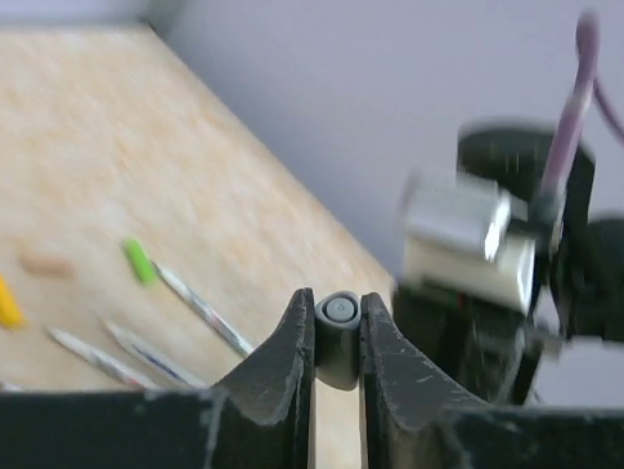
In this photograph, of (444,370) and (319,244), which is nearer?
(444,370)

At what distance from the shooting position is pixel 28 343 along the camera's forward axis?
33.3cm

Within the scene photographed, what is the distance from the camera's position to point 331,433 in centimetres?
44.7

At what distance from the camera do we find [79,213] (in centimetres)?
42.5

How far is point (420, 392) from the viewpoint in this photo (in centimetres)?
7.6

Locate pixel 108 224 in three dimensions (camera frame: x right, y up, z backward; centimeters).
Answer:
(-17.3, 0.8, -43.7)

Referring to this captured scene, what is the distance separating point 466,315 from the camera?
217 mm

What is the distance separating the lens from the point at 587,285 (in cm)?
27.2

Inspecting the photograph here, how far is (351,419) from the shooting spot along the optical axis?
0.47 meters

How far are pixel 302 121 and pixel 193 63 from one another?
0.620 feet

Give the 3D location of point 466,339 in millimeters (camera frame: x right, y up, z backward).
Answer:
(67, -45, -214)

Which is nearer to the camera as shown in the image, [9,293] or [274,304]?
[9,293]

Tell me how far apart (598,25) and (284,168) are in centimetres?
41.7

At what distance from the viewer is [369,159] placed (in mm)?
711

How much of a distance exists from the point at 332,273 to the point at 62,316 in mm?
321

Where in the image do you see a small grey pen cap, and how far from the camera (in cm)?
(341, 340), 12.9 cm

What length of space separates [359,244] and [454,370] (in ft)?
1.56

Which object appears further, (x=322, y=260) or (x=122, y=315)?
(x=322, y=260)
